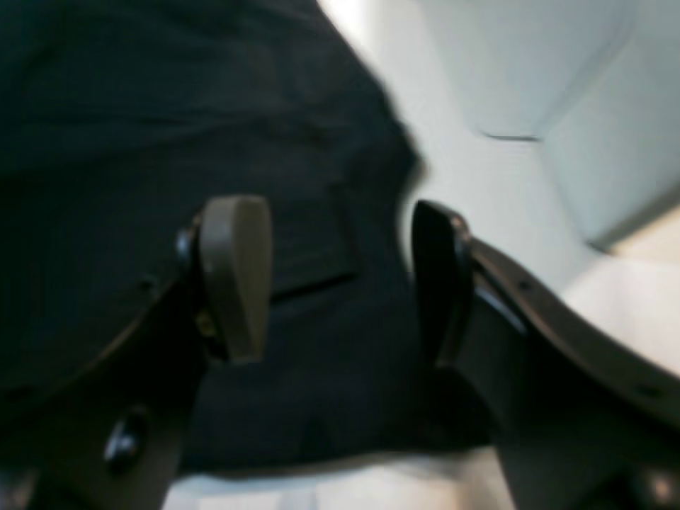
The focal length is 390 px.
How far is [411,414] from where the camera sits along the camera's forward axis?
185 millimetres

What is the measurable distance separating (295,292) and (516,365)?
14.4 centimetres

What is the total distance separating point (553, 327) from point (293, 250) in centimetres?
16.5

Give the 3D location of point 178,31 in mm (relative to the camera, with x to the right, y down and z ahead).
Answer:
(-123, -171, 296)

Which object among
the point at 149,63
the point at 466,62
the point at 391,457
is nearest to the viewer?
the point at 391,457

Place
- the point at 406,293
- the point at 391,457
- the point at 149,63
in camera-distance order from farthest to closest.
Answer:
1. the point at 149,63
2. the point at 406,293
3. the point at 391,457

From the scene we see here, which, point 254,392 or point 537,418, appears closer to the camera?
point 537,418

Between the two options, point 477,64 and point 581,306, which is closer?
point 581,306

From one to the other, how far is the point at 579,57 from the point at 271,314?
0.847 ft

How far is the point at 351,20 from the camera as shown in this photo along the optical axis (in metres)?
0.344

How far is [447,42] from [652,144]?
0.207 m

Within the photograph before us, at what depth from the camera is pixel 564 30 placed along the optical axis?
0.268 metres

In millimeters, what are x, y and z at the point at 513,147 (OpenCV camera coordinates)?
(134, -82, 298)

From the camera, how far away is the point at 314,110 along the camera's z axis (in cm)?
27.8

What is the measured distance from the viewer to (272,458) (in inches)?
6.51

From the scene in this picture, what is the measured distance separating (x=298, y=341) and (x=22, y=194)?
167 mm

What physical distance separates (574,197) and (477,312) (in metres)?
0.230

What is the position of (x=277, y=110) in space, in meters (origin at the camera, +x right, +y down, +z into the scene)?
(-0.044, -0.101, 0.272)

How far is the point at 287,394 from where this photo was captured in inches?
7.07

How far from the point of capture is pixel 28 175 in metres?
0.212

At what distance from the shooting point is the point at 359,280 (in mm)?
216

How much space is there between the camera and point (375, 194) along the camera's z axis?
0.817ft

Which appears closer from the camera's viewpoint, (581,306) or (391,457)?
(391,457)
